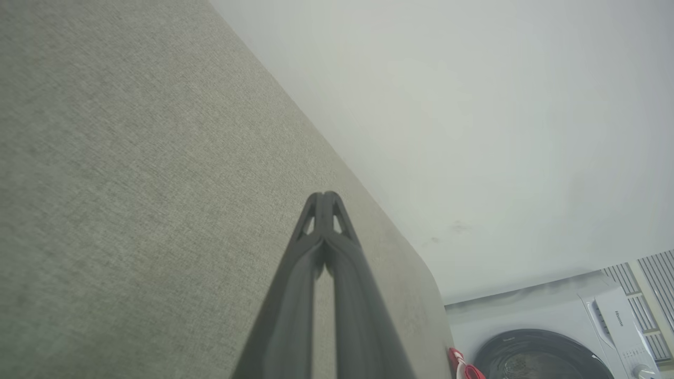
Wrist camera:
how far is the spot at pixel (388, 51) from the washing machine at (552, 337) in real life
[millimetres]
Approximately 1125 mm.

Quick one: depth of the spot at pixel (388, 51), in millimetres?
Its depth is about 549 mm.

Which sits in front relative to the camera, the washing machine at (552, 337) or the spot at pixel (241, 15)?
Should be the spot at pixel (241, 15).

